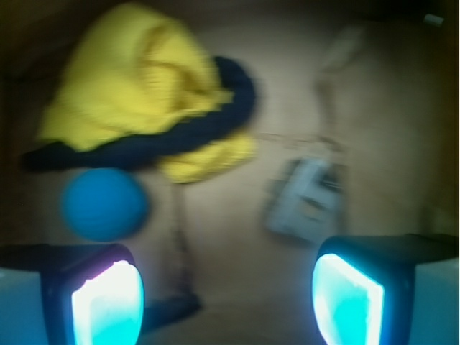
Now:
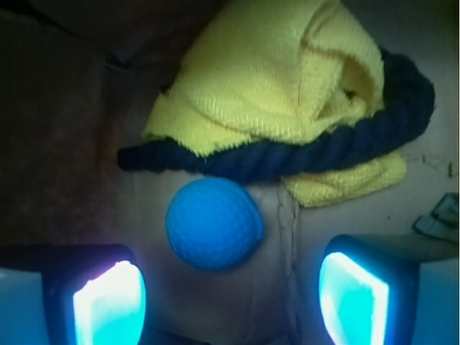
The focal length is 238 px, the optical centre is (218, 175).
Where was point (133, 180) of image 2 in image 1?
[38, 180]
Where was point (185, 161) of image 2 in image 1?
[74, 158]
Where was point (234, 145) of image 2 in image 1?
[107, 141]
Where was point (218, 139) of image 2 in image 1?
[96, 137]
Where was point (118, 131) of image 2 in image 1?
[20, 139]
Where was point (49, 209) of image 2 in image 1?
out of view
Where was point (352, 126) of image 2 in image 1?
[195, 117]
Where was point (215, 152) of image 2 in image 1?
[95, 148]
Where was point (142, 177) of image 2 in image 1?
[45, 176]
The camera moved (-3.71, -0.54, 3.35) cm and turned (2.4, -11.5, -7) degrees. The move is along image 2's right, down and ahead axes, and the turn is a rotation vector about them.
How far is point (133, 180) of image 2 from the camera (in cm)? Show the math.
In image 1: (38, 180)
Lens distortion: too large to triangulate
Estimated depth ≈ 13.4 cm
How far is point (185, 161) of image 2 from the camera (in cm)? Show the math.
In image 1: (74, 158)
Lens distortion: small
Corrected for the turn = (74, 158) rotated by (-2.4, 11.5, 7) degrees = (135, 156)
Shift in x = 135 − 185 = -50 px
Pixels from centre = 135 − 218 = -83 px
Depth = (focal length × move right − pixels from centre × move ahead) / shift = (238 × (-3.71) − (-83) × 3.35) / (-50) = (-882.98 − (-278.05)) / (-50) = -604.93 / (-50) = 12.1 cm
